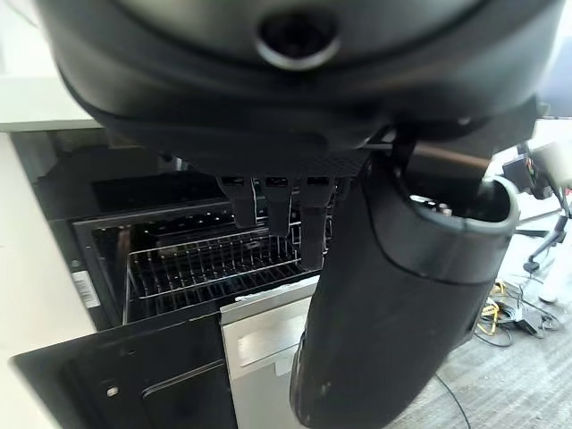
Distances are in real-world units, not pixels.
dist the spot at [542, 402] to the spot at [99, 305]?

113.6 centimeters

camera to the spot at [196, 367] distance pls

24.7 centimeters

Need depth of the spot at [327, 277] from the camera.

7.4 centimeters

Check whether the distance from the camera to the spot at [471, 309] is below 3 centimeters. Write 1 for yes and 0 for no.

0

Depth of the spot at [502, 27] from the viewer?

3.8 centimeters

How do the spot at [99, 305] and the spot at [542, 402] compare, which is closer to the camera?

The spot at [99, 305]

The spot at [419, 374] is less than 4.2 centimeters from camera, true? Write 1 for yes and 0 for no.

0

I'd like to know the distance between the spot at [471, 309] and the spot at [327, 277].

3.4 centimeters

